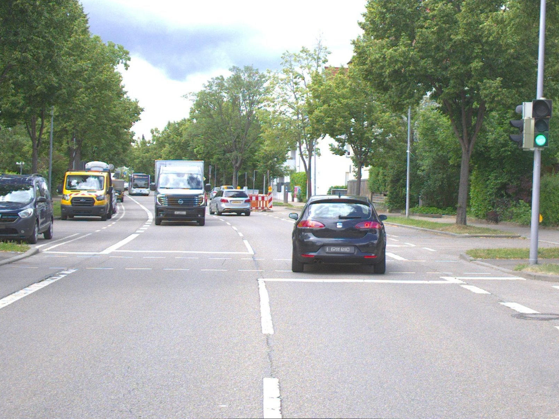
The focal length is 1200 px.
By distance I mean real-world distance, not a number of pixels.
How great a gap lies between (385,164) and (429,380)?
2382 inches

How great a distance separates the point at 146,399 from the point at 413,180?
66.7 m

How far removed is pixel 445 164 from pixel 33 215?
109ft

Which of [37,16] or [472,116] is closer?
[37,16]

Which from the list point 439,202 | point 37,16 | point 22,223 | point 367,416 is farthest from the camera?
point 439,202

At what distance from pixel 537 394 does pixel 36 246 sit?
1967 centimetres

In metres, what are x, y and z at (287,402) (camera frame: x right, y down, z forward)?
(0.06, 1.39, 8.70)

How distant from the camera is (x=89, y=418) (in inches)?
316

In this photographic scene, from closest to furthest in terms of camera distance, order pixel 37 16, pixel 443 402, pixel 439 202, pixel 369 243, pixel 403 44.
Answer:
pixel 443 402 → pixel 369 243 → pixel 37 16 → pixel 403 44 → pixel 439 202

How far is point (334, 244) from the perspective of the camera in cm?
2092

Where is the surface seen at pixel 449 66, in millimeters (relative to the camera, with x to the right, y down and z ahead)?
(6031, -5026, 42389)

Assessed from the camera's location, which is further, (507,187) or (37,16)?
(507,187)

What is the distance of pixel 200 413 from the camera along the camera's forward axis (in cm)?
823

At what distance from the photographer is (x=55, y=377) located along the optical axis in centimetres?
958

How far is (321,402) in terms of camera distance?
8.76 m

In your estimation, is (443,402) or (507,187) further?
(507,187)

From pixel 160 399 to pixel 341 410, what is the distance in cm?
141

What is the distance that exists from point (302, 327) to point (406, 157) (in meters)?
55.0

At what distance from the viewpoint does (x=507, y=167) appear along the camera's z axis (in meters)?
51.5

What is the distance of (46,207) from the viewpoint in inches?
1228

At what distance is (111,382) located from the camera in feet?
31.1

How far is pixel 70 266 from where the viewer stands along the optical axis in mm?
23157

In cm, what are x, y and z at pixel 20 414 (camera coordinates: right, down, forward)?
(-175, 138, 812)
